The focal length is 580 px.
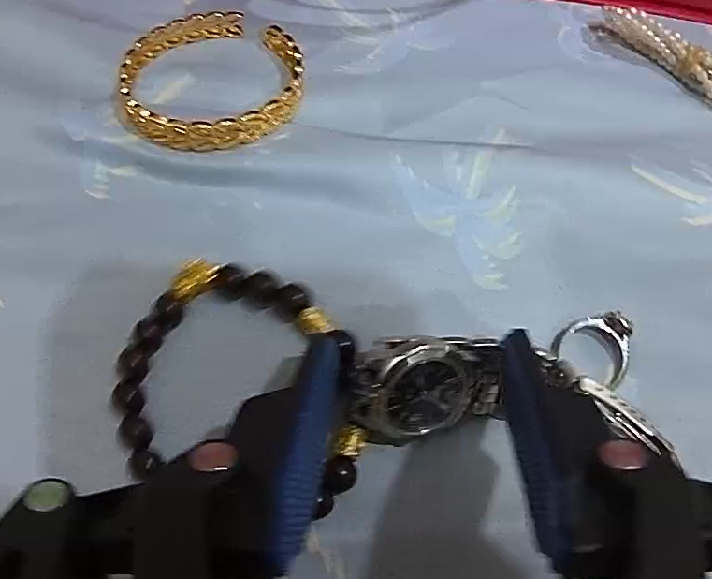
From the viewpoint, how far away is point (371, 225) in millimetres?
151

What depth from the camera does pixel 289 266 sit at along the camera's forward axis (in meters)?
0.14

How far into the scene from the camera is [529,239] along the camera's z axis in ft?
0.49

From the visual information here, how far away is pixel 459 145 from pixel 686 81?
0.341 ft

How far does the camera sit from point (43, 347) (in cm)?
13.3

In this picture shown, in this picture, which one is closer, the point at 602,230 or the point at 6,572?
the point at 6,572

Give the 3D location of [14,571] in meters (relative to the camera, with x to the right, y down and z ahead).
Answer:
(-0.046, 0.040, 0.061)

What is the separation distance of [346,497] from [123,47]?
157 millimetres

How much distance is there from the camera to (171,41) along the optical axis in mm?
174

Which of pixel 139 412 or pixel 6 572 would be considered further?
pixel 139 412

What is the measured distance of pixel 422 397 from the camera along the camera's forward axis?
127mm

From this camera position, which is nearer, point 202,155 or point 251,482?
point 251,482

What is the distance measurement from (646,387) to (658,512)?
0.08 m

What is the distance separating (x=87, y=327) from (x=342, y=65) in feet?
0.37

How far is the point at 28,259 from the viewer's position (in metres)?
0.14

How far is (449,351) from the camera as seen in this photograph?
12.8 centimetres

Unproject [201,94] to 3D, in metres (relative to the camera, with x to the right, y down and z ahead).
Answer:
(-0.049, -0.059, 0.167)

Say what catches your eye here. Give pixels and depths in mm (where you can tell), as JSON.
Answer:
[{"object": "gold cuff", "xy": [210, 96], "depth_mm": 167}, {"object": "silver watch", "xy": [428, 395], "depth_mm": 127}, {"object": "silver ring", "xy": [594, 339]}, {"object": "black bead bracelet", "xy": [192, 339]}]
